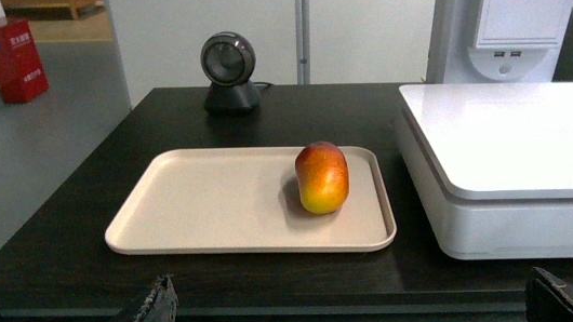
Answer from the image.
Camera view: the white scale left or right of the gripper? right
Camera view: the beige tray left or right of the gripper? left
The beige tray: how far in front of the fingers, along the direction the hand points (cm)? Just the number. 36.2
Measured only along the gripper's pointing direction, how far away from the fingertips is the white scale (cm)? Just the number. 23.9
